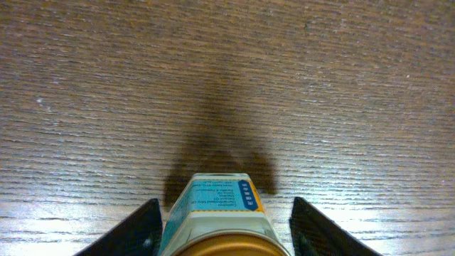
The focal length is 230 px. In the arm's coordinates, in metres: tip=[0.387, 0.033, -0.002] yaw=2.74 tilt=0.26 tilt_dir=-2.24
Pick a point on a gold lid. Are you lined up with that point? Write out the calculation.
Gold lid: pixel (239, 244)
Where the gripper would land: (225, 201)
Error right in the image ≈ 0.001 m
Error up in the image ≈ 0.010 m, ignoring height (the point only appears below the landing spot because of the viewpoint)
Image right, in the arm's axes = (cos(yaw), sin(yaw)) = (cos(2.74), sin(2.74)) = (-0.920, 0.391)
Image up, in the arm's axes = (-sin(yaw), cos(yaw)) = (-0.391, -0.920)
Move = error right × image right + error up × image up = 0.001 × (-0.920, 0.391) + 0.010 × (-0.391, -0.920) = (-0.005, -0.009) m
New position = tip + move = (0.387, 0.033) + (-0.005, -0.009) = (0.382, 0.024) m
Distance to move = √((-0.005)² + (-0.009)²) = 0.010 m
Lined up (within 0.02 m)? 0.010 < 0.02, so yes
